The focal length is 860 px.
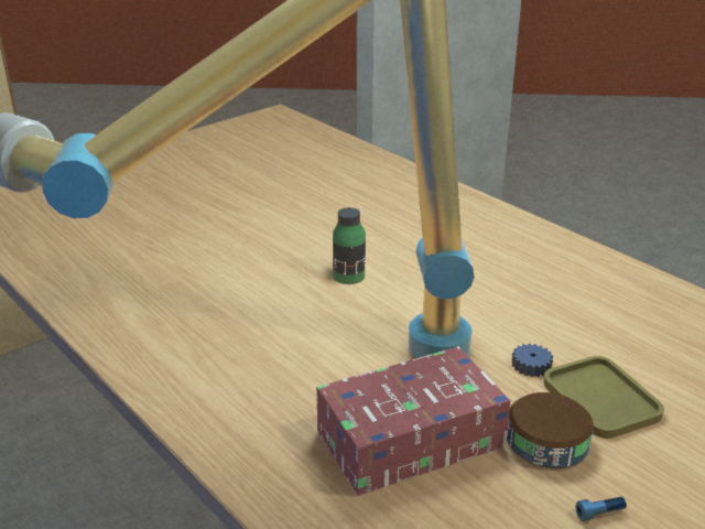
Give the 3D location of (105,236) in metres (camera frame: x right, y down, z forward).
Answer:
(-0.373, -0.042, 1.285)

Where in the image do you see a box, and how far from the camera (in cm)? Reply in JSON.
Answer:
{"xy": [411, 419], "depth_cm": 83.8}

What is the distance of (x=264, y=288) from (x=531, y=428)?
43.7 centimetres

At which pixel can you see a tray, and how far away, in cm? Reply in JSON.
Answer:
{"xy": [606, 395], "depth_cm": 96.3}

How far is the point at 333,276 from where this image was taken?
46.54 inches

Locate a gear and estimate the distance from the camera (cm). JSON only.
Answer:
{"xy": [531, 359], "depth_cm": 99.8}

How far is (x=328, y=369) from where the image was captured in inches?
39.59

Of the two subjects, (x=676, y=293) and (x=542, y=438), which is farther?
(x=676, y=293)

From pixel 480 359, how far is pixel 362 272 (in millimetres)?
226

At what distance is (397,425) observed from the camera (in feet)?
2.72

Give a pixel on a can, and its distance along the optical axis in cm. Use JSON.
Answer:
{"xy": [550, 430], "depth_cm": 86.5}

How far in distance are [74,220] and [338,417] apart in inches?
26.76

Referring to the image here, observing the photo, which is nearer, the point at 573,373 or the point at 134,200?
the point at 573,373

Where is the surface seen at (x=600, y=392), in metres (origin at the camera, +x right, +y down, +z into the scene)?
(0.276, 0.143, 0.966)

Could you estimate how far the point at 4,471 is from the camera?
2013 mm

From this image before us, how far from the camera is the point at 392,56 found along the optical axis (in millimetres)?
2008

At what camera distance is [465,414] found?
845 mm

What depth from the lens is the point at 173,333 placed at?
3.505ft

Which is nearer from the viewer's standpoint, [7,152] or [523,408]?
[7,152]

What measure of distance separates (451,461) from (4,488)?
1456mm

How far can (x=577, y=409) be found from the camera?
89.3cm
